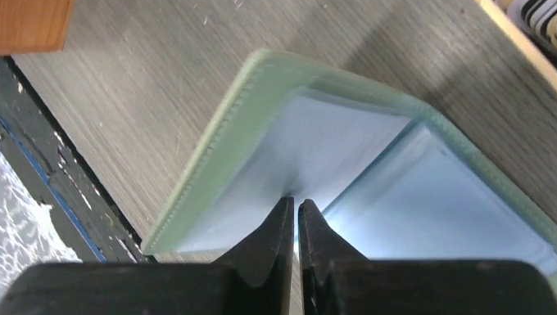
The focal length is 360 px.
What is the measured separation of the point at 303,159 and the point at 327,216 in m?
0.06

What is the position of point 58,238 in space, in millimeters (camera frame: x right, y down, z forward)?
(-216, 80, 359)

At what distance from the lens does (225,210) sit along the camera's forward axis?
0.422 feet

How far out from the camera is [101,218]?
0.30 m

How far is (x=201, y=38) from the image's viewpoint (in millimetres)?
186

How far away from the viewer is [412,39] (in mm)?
129

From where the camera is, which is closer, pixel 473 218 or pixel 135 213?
pixel 473 218

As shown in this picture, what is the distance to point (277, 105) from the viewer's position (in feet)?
0.32

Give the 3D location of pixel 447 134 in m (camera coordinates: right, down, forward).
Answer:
(0.064, -0.009, 0.130)

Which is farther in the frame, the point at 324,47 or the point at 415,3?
the point at 324,47

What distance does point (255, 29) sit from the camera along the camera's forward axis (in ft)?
0.54

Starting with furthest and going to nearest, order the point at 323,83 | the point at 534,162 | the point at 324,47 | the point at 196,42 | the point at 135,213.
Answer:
1. the point at 135,213
2. the point at 196,42
3. the point at 324,47
4. the point at 534,162
5. the point at 323,83

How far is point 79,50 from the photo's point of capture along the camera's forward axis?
0.25 metres

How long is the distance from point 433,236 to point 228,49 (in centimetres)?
12.8

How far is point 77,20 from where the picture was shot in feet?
0.79

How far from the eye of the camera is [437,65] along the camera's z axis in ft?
0.42

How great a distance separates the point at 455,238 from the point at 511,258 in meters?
0.02

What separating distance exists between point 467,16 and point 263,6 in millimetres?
86

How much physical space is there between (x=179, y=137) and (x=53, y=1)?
4.50 inches

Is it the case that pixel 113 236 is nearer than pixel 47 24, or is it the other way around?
pixel 47 24

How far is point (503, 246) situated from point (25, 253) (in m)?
0.49

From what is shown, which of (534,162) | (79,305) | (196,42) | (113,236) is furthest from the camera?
(113,236)

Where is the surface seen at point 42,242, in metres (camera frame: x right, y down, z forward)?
(-0.248, 0.090, 0.385)
